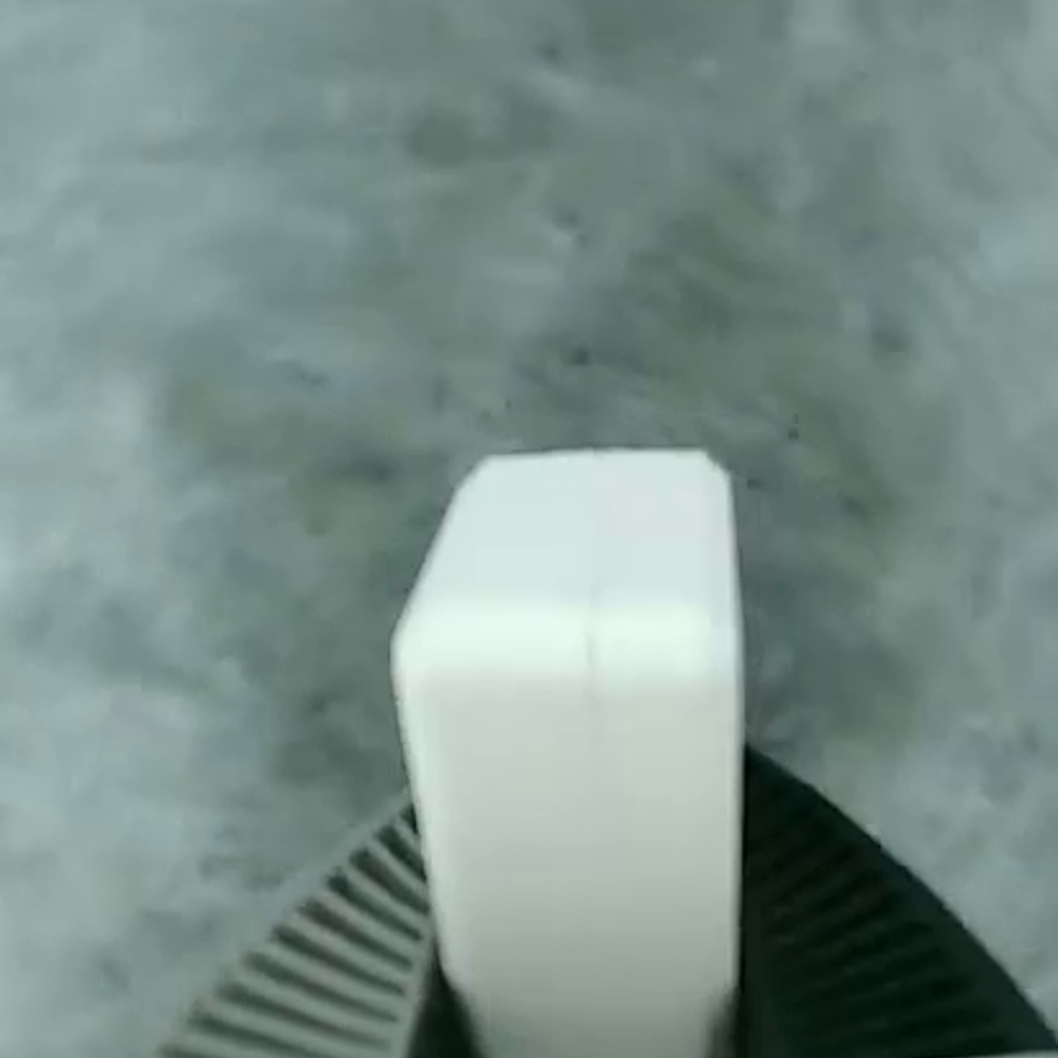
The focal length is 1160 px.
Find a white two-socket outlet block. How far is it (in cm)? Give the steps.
Pixel: (568, 635)
Endpoints: (414, 793), (740, 793)
Size in the image = 740 - 414 = 326 px
Real size ≈ 2.2 cm
Distance = focal length × real size / size in the image = 1160 × 2.2 / 326 = 7.8 cm
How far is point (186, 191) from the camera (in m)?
0.104
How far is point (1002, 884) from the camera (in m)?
0.126
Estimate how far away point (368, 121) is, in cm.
10.4
